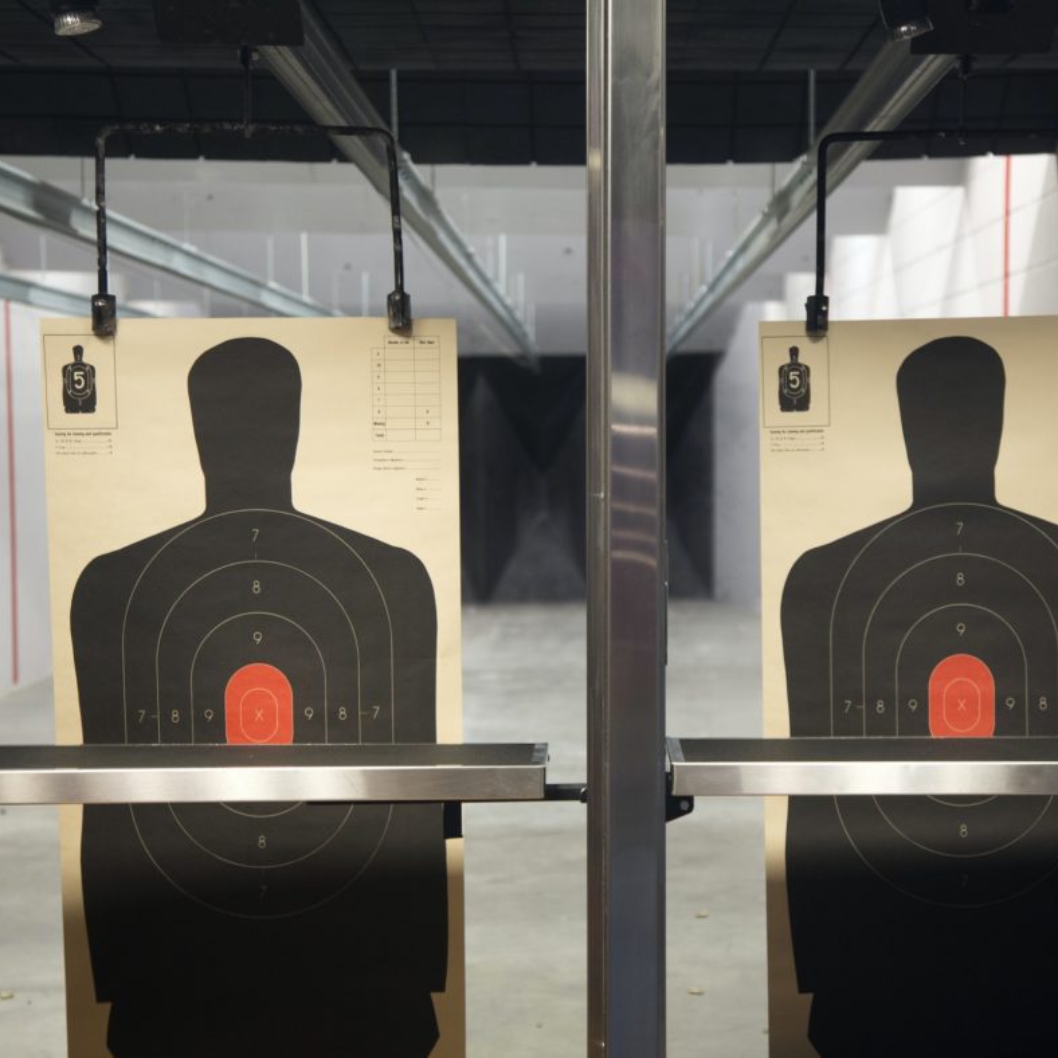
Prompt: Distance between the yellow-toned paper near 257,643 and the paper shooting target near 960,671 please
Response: about 1.1 metres

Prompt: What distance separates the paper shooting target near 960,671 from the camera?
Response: about 3.0 metres

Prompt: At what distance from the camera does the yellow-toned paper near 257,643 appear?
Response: about 3.0 metres

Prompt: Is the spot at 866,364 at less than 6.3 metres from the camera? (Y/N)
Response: Y

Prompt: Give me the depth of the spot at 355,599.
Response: about 3.0 metres

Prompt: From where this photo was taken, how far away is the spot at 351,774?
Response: about 2.7 metres

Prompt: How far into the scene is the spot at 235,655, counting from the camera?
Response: about 3.0 metres

